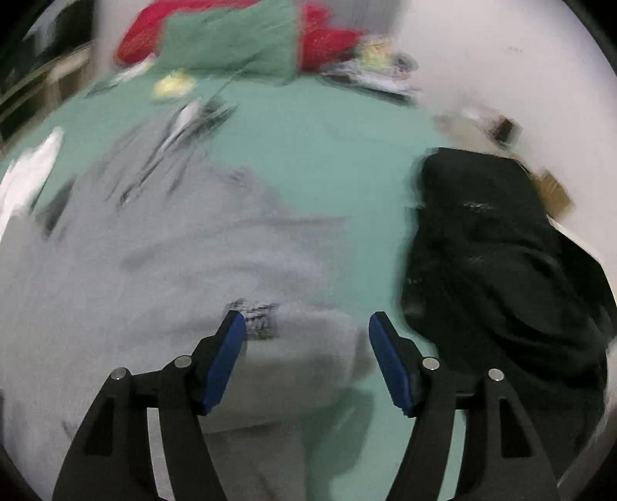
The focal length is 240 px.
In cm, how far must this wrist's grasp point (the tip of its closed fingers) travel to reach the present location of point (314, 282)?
10.2

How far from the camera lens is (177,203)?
0.247m

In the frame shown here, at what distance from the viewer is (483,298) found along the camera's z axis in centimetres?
17.0

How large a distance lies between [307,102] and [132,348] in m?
0.574

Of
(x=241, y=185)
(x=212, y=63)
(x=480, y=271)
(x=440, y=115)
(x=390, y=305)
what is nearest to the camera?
(x=480, y=271)

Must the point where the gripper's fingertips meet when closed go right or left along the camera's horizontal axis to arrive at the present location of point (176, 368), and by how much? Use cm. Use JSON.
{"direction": "left", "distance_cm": 4.6}

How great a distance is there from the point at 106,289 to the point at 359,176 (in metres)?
0.362

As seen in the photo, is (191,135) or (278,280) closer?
(278,280)

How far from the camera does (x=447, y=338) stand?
0.179m

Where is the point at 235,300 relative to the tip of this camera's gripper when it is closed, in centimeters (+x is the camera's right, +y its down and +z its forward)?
(-6.4, -0.1, 7.3)

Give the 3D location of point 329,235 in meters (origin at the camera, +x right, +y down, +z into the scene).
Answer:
(0.025, -0.027, 0.267)

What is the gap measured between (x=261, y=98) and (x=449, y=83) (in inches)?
52.63

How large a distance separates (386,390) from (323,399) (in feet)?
0.208

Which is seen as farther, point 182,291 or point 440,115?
point 440,115

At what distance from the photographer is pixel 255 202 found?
0.889 feet

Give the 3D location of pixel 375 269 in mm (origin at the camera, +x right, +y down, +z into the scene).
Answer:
(74, 11, 255)

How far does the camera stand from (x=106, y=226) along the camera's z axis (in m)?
0.207

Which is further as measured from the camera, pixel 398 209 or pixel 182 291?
pixel 398 209

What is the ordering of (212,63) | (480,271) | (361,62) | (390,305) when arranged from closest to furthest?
(480,271) < (390,305) < (212,63) < (361,62)

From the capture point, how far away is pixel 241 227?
247 millimetres

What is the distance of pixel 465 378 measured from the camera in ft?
0.213

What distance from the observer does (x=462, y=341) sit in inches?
6.62

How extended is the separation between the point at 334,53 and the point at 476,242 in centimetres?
81.5

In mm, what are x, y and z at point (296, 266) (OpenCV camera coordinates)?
(-11, 7, 236)

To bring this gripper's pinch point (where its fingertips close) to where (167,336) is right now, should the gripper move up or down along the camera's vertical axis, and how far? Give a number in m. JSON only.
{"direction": "down", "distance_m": 0.028}

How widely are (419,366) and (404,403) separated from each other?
1.5 centimetres

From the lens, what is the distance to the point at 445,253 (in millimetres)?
215
